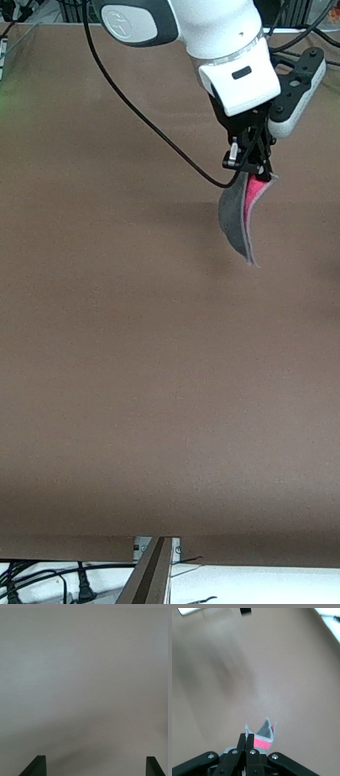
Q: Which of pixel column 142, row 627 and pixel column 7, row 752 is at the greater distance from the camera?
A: pixel column 142, row 627
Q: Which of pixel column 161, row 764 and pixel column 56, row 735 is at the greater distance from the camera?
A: pixel column 161, row 764
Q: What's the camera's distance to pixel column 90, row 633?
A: 16.6 inches
